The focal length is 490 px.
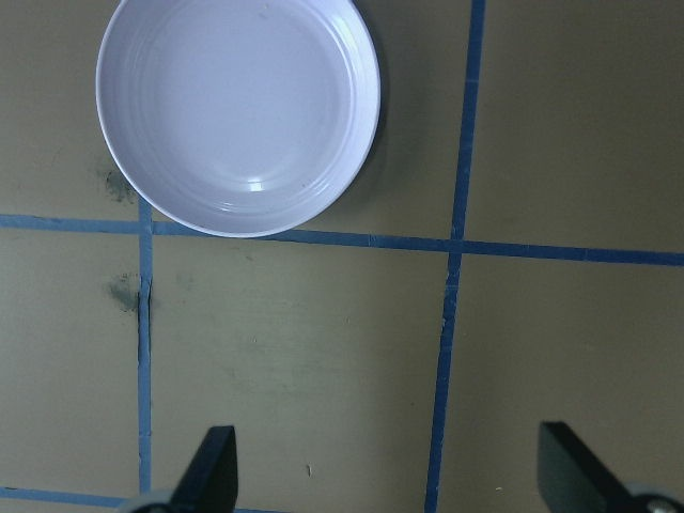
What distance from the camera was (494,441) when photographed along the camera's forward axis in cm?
40.1

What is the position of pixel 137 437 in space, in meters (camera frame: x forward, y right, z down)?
(0.413, -0.177, 0.154)

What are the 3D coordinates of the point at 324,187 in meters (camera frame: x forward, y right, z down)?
(0.362, -0.017, -0.048)

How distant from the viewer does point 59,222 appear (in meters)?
0.388

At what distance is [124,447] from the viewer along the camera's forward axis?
415 millimetres

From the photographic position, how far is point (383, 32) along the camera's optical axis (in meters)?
0.357

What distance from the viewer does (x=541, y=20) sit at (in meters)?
0.351

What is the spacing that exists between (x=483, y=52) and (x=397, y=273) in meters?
0.173

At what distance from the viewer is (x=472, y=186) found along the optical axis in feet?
1.215

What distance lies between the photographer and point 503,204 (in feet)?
1.219

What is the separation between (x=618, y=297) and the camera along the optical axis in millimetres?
378

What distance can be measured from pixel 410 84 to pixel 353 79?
4.3cm

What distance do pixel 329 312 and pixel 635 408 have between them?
0.836 ft

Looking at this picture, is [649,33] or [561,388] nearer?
[649,33]

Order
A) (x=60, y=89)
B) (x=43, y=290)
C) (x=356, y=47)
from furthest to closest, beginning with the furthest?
(x=43, y=290) > (x=60, y=89) > (x=356, y=47)

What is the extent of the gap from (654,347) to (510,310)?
11.6 centimetres

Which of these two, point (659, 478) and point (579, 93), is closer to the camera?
point (579, 93)
